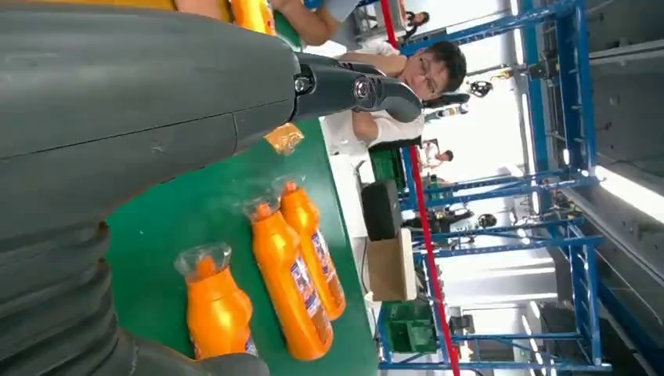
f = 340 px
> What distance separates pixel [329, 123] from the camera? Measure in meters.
About 1.034 m from the camera.
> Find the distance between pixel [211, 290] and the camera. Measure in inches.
15.0 in, roughly.
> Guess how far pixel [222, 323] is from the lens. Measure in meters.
0.377 m from the camera.
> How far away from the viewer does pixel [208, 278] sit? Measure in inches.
Approximately 15.0 in.
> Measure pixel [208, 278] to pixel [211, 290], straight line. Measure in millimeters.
They're about 14 mm apart.
